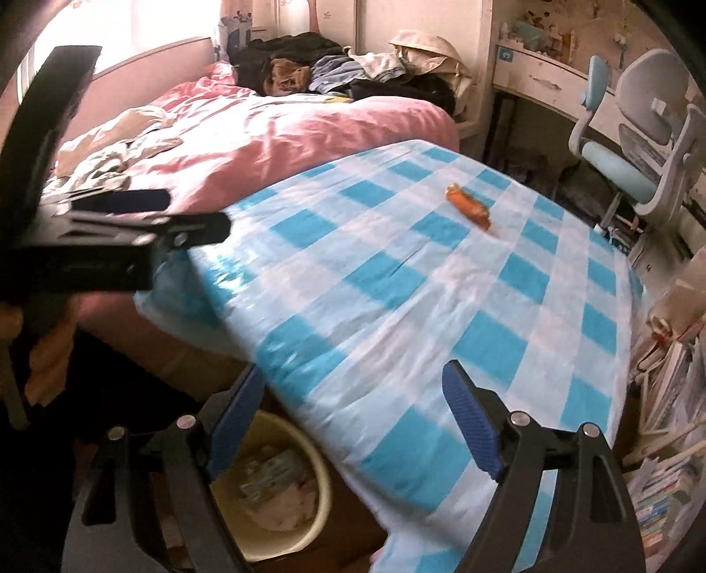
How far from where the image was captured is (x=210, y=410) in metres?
0.08

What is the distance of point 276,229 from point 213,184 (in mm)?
132

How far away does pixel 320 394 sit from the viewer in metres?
0.17

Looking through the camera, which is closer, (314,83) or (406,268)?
(406,268)

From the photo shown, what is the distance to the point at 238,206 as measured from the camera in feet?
1.03

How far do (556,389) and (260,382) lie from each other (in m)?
0.22

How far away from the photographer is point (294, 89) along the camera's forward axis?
839 mm

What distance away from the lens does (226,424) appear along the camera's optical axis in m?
0.07

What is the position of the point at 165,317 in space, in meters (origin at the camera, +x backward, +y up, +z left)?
(-0.262, -0.025, 0.220)

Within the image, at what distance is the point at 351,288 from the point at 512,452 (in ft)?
0.61

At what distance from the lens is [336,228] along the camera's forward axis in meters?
0.29

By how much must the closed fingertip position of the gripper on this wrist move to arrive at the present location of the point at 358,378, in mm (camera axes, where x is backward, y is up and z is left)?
(-49, -19, -2)

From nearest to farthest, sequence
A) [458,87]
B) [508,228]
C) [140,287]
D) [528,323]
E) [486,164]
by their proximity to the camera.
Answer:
[140,287], [528,323], [508,228], [458,87], [486,164]

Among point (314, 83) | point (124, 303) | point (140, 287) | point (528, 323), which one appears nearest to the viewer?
point (140, 287)

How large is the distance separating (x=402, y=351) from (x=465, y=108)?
103.6 centimetres

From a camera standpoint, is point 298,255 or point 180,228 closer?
point 180,228

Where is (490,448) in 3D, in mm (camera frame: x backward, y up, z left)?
(-67, -47, -43)

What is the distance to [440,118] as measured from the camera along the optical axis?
56.3cm

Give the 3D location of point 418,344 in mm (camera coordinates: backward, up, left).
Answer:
(-198, -36, -49)

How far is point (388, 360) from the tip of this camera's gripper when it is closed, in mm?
64

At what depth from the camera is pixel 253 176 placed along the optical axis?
1.122 feet

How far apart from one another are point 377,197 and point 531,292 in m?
0.22

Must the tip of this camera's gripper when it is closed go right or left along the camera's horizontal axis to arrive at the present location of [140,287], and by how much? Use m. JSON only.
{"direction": "left", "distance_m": 0.072}

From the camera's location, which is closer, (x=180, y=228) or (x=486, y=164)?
(x=180, y=228)

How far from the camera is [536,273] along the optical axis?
10.04 inches

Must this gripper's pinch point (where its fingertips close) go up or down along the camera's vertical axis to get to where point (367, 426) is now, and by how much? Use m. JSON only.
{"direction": "down", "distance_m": 0.045}

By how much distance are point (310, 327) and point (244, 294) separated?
6.9cm
